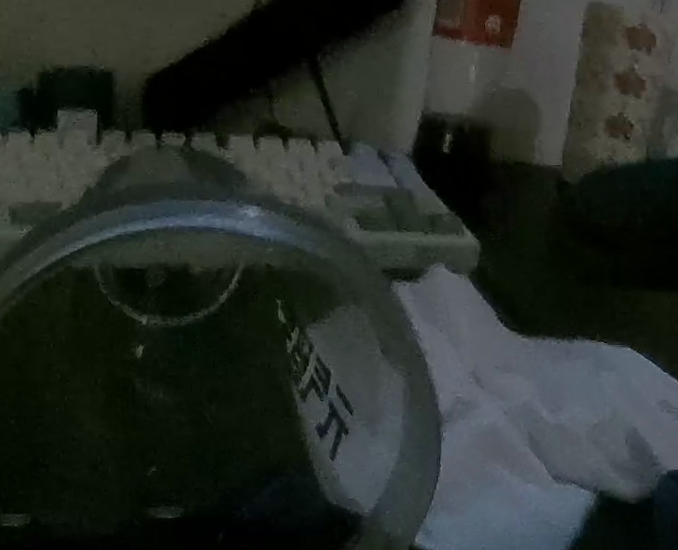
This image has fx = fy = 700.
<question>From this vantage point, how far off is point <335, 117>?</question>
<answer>609 mm.</answer>
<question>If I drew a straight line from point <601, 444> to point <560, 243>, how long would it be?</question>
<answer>236 mm.</answer>
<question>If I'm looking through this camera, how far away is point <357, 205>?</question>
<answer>368 mm.</answer>
